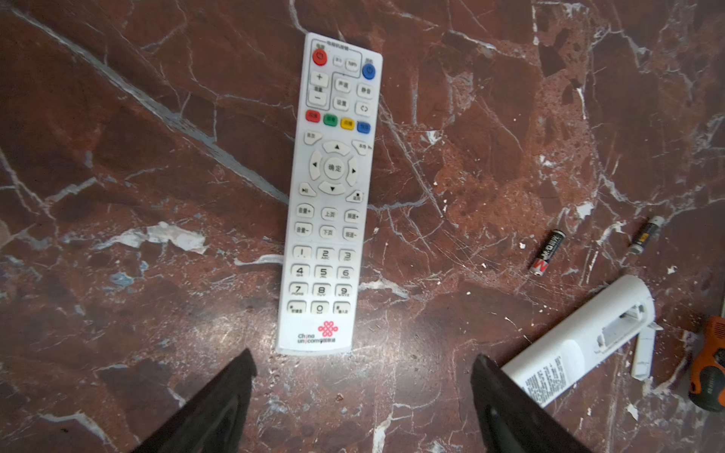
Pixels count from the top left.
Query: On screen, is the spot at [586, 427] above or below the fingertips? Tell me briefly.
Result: The spot at [586, 427] appears below the fingertips in the picture.
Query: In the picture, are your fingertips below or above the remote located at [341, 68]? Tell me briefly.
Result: In the picture, the fingertips are below the remote located at [341, 68].
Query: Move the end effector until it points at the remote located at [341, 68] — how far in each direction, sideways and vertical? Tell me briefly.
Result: 1 centimetre left and 10 centimetres up.
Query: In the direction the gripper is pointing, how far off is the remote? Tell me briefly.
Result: Approximately 12 centimetres.
